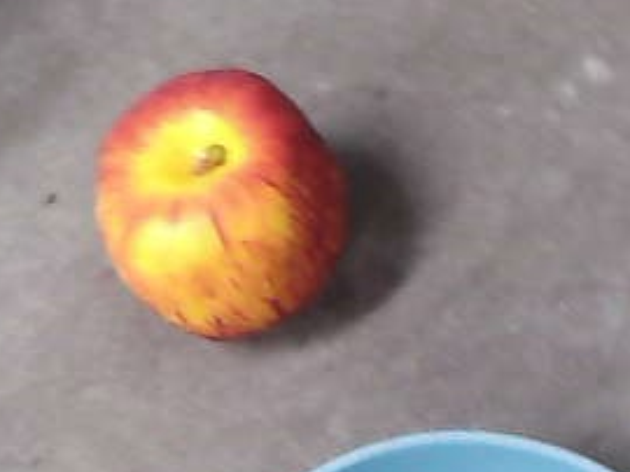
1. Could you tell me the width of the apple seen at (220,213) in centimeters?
6.9
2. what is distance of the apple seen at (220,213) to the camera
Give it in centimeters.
28.0
